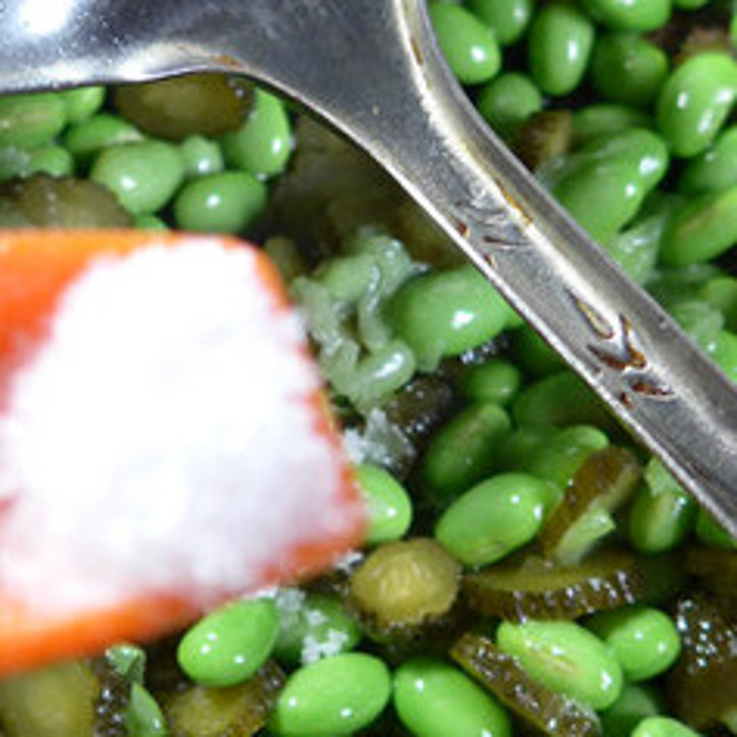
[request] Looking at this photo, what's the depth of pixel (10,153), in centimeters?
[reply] 29.0 cm.
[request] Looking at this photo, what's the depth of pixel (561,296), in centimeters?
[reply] 25.0 cm.
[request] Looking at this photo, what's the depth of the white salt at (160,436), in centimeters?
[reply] 19.9 cm.
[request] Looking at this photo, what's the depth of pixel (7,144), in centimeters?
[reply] 28.9 cm.
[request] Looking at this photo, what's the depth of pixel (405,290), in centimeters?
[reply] 28.3 cm.
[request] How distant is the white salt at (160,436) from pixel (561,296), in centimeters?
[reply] 6.3 cm.
